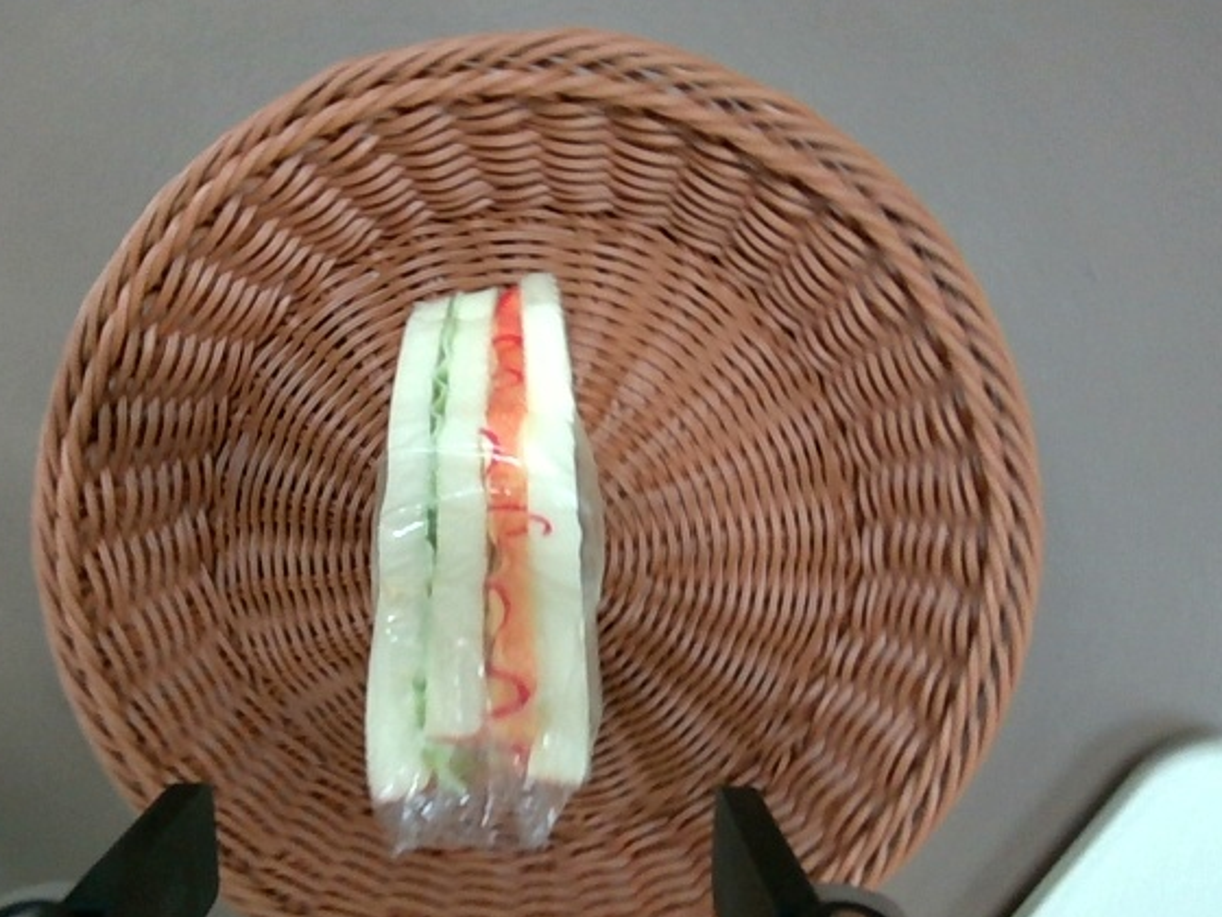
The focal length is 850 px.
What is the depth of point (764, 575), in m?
0.285
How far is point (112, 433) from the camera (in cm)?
25.1
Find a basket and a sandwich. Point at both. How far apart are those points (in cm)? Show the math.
Basket: pixel (812, 540), depth ≈ 28.3 cm
Sandwich: pixel (485, 562), depth ≈ 19.9 cm
Difference in the image plane ≈ 10.5 cm
Depth difference = 28.3 - 19.9 = 8.4 cm
Total distance = √(difference in the image plane² + depth difference²) = √(10.5² + 8.4²) = 13.4 cm
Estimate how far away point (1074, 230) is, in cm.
27.4
